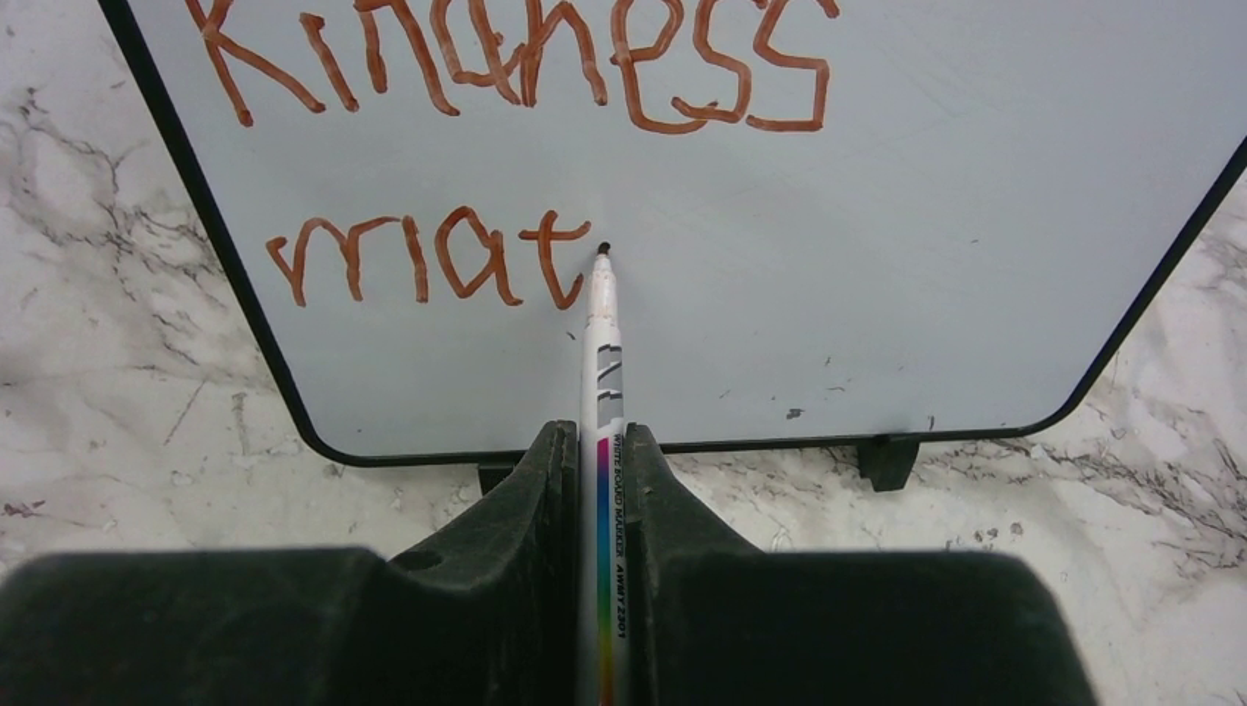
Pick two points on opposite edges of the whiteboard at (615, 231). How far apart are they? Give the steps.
True size ≈ 29.2 cm
Edges: (211, 231), (1194, 231)
Size in the image = 1194 - 211 = 983 px
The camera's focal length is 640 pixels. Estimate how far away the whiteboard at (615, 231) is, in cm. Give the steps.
Distance = focal length × true size / size in the image = 640 × 29.2 / 983 = 19.0 cm
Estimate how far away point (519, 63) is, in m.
0.15
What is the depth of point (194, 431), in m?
0.26
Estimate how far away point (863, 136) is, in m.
0.17
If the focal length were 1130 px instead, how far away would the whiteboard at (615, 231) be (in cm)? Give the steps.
Distance = focal length × true size / size in the image = 1130 × 29.2 / 983 = 33.6 cm
